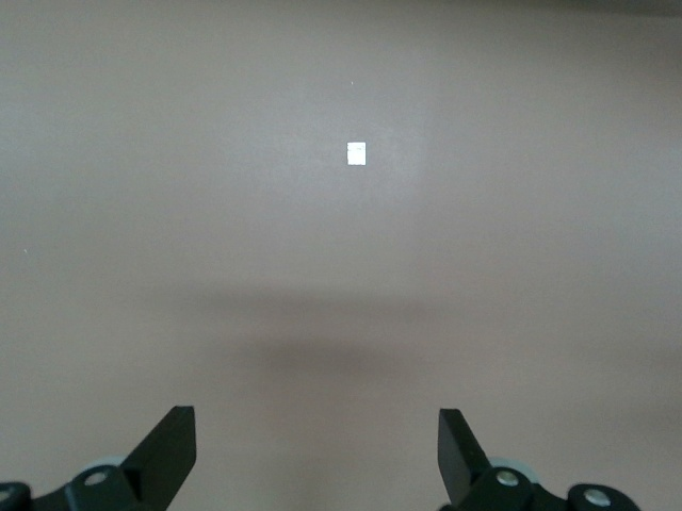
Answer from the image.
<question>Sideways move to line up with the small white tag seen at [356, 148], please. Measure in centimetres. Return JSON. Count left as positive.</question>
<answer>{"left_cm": -2.6}</answer>
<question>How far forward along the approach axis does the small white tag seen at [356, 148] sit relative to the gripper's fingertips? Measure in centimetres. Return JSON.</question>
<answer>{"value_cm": 41.2}</answer>
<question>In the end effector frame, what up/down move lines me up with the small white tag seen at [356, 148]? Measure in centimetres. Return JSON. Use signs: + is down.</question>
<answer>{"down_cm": -17.8}</answer>
